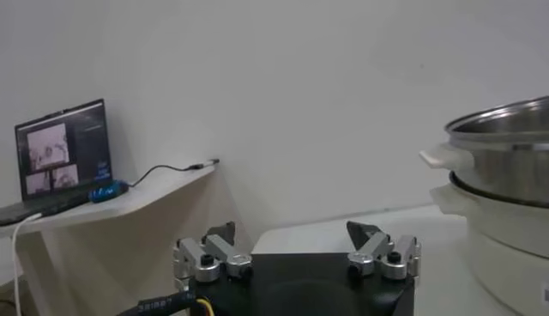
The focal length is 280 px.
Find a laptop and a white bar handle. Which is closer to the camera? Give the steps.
Laptop: pixel (63, 154), depth ≈ 84.6 cm
White bar handle: pixel (443, 157), depth ≈ 34.3 cm
Depths: 34.3 < 84.6
Closer: white bar handle
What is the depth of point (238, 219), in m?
0.804
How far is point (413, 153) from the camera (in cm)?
66.4
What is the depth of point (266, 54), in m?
0.702
